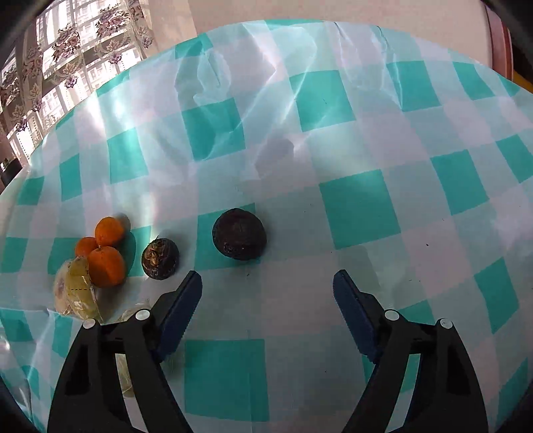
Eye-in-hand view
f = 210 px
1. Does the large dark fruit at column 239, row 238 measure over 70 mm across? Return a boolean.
false
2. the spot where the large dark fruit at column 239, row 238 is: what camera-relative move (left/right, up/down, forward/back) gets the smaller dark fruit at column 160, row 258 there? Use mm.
66 mm right, then 18 mm up, then 4 mm back
